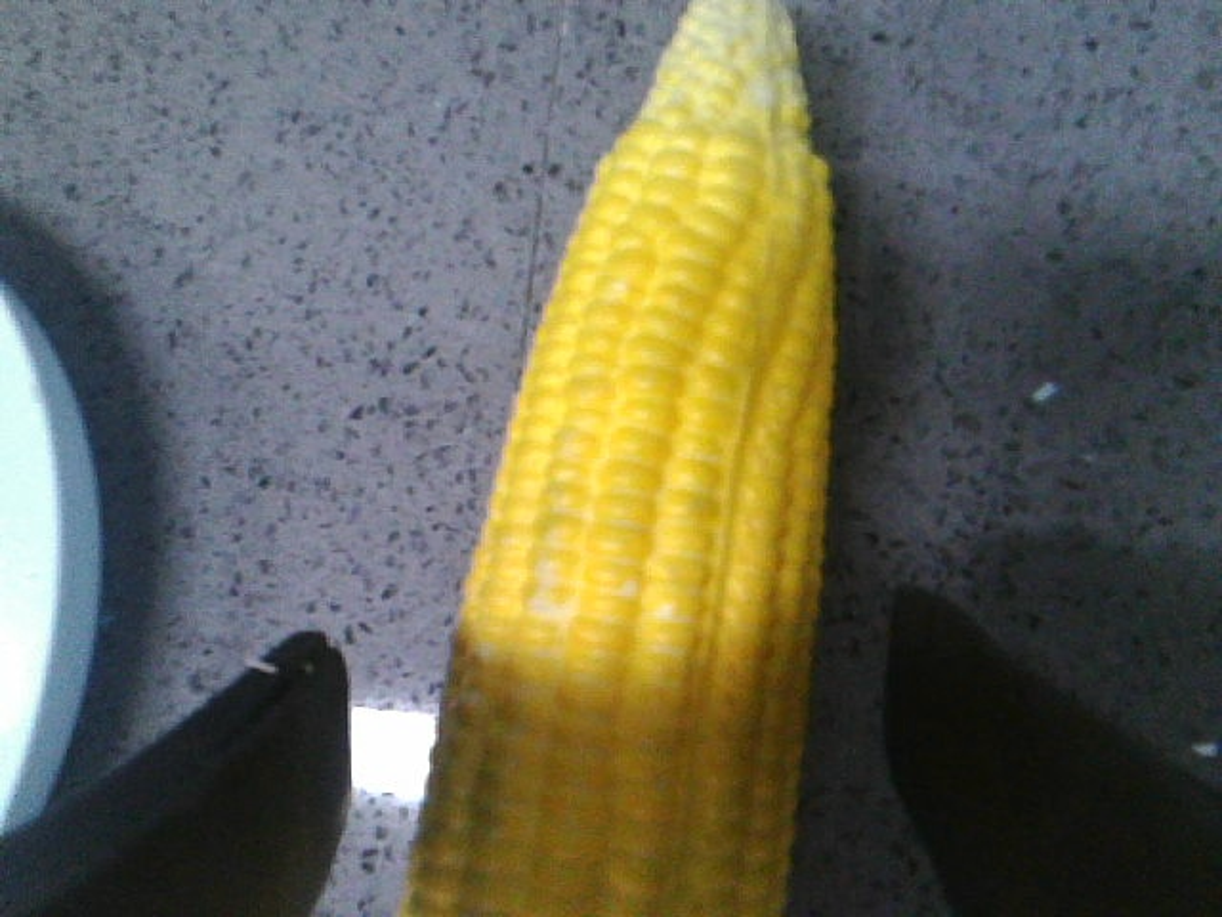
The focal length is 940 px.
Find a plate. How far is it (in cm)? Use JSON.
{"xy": [48, 491], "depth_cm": 17.1}
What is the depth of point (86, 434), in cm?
19.2
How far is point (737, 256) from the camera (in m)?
0.124
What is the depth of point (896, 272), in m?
0.159
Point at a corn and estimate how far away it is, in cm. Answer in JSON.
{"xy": [617, 753], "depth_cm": 10.9}
